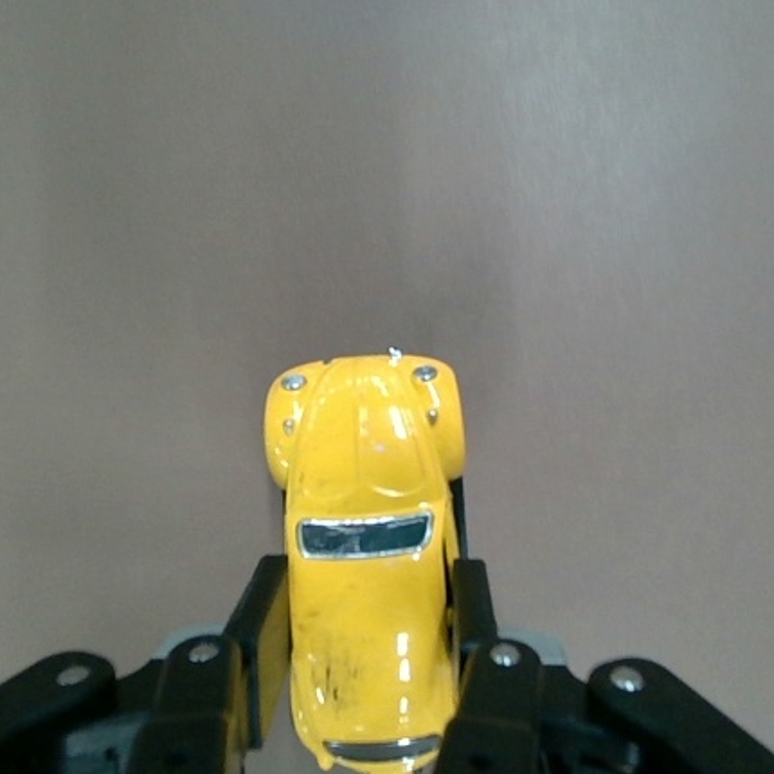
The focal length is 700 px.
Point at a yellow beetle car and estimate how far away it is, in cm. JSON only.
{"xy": [364, 431], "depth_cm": 15.1}
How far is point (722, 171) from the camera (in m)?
0.203
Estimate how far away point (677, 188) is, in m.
0.204
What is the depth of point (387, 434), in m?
0.151
